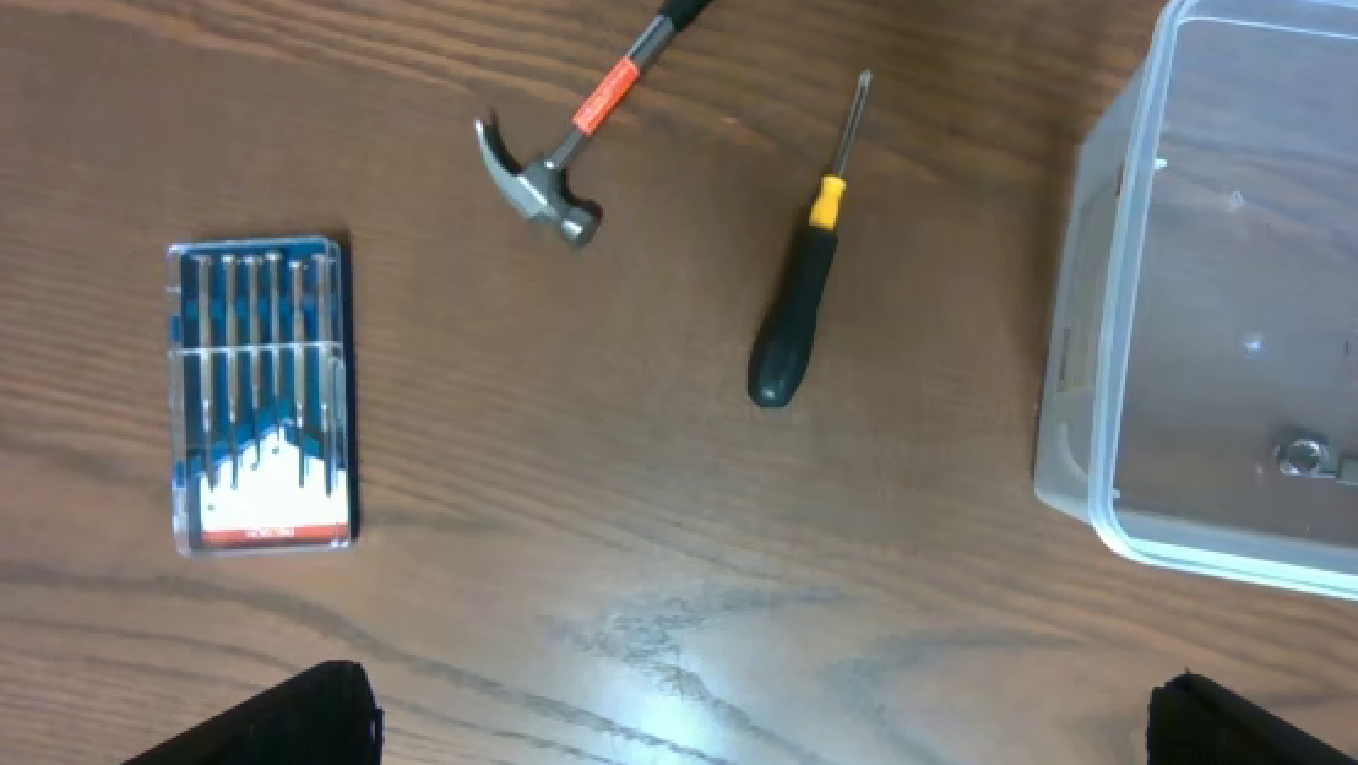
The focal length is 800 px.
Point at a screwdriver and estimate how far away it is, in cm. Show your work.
Pixel: (778, 364)
Edge pixels: (764, 407), (867, 99)
Apparent span = √((867 - 764)² + (407 - 99)²) = 325 px
Real span ≈ 14.0 cm
Distance from the camera = focal length · real span / apparent span = 800 · 14.0 / 325 = 34.5 cm
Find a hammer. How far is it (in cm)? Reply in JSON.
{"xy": [533, 185], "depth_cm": 33.7}
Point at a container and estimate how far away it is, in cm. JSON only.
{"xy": [1302, 297], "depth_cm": 33.7}
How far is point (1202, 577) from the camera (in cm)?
33.5
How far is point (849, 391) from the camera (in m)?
0.339
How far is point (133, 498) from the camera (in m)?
0.341
